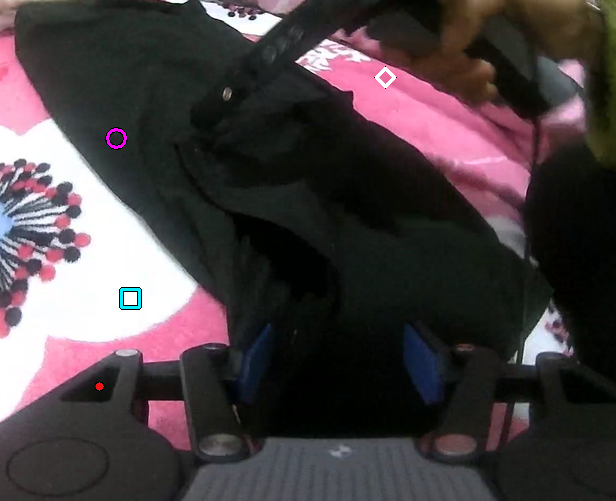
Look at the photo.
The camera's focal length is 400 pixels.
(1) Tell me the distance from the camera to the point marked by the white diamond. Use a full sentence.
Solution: From the lens, the point marked by the white diamond is about 37.3 cm away.
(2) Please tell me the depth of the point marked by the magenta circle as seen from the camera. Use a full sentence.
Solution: The point marked by the magenta circle lies at roughly 22.8 cm from the camera.
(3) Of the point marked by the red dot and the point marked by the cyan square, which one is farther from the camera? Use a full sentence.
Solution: Comparing how far the point marked by the cyan square and the point marked by the red dot are from the camera, the farther is the point marked by the cyan square.
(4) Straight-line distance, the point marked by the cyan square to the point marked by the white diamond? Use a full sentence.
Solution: The point marked by the cyan square and the point marked by the white diamond sit about 32.5 cm from each other.
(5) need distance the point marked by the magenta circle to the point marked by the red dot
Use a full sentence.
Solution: The point marked by the magenta circle and the point marked by the red dot are 19.5 cm apart.
